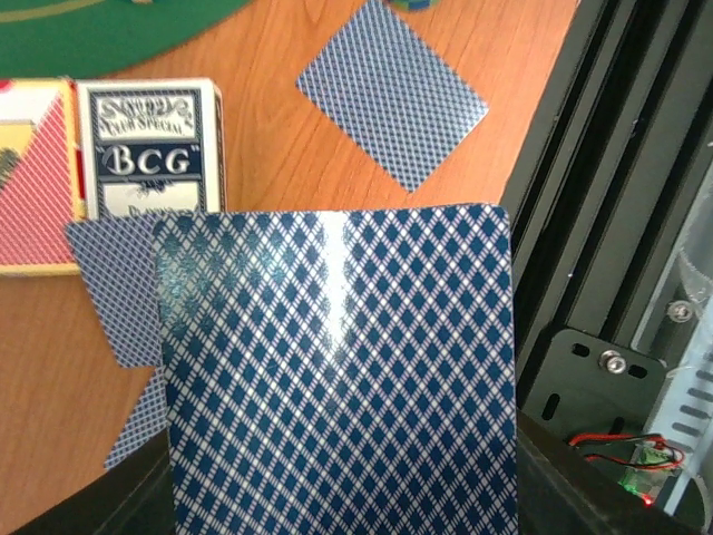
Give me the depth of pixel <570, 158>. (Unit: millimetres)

243 millimetres

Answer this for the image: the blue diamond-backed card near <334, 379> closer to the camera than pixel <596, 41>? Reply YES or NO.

YES

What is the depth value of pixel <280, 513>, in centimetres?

5 centimetres

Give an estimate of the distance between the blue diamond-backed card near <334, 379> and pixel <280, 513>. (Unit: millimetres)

21 millimetres

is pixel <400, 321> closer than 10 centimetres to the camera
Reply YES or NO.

YES

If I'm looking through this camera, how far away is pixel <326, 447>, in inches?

3 inches

